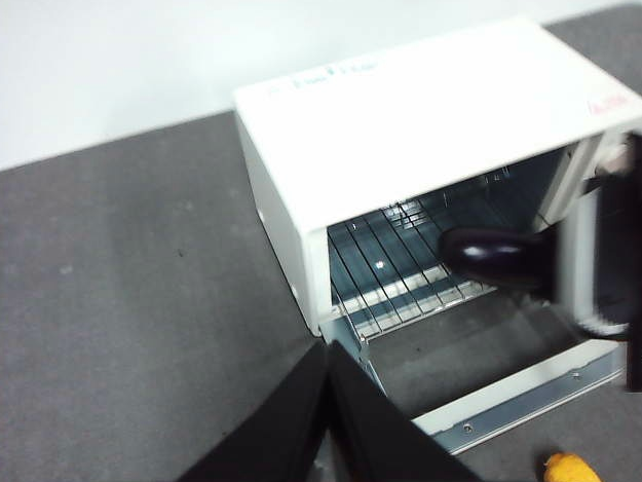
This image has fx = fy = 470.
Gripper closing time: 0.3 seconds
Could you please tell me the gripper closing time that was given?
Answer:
0.3 seconds
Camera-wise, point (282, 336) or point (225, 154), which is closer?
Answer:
Point (282, 336).
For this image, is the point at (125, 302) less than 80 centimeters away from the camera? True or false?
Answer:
True.
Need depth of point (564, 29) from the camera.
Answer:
92.8 centimeters.
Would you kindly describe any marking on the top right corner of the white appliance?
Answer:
There is some small, faint red lettering near that corner.
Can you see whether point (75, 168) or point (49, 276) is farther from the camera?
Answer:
Point (75, 168).
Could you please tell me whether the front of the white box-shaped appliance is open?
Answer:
Yes, it is open.
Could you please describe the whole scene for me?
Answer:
A white box-shaped appliance with a wire rack inside sits on a dark grey surface, with a pale wall behind it. A dark purple, rounded object is in front of the rack, close to a black and white device at the right edge. A yellow-orange object lies near the bottom right, and dark gripper parts reach in from the bottom.
